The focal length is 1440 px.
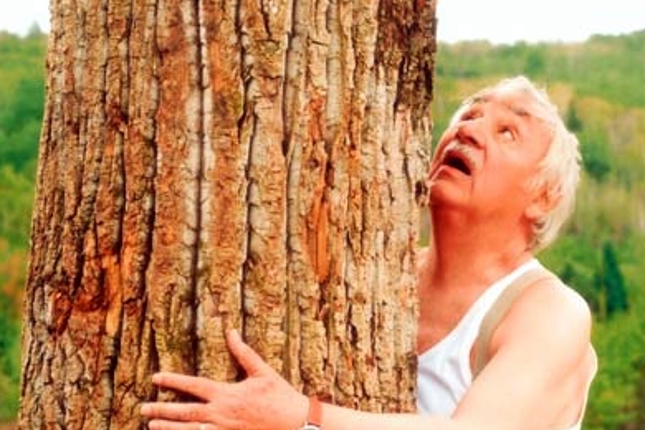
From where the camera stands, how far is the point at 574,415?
3.15 m

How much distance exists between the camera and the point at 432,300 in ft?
11.0

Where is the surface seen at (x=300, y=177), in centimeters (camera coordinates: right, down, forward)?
(-4, -7, 267)

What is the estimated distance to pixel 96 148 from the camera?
2721mm

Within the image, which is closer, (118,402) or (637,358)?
(118,402)

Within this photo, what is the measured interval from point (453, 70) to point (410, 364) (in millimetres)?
76414

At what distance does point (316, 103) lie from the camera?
269 cm

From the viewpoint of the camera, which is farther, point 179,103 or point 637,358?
point 637,358

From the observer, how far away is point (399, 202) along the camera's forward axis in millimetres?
2837

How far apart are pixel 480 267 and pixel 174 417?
0.98 metres

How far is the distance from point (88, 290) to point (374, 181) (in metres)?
0.58

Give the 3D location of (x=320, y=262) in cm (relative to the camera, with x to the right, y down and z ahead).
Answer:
(0, 9, 271)

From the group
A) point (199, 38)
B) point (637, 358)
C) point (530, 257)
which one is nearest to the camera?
point (199, 38)

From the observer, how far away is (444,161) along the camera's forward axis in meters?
3.37

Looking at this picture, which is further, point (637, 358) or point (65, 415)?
point (637, 358)

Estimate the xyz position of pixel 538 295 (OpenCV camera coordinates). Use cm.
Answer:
(46, 17, 306)

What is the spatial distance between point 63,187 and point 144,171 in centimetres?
22

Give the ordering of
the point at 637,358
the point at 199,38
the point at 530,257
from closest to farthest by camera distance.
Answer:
the point at 199,38 → the point at 530,257 → the point at 637,358

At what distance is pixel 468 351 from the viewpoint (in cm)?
307

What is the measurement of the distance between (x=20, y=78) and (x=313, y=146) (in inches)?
2866

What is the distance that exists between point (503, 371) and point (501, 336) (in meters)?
0.18

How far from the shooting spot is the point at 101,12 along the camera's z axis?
2727 millimetres

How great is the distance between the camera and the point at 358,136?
275cm
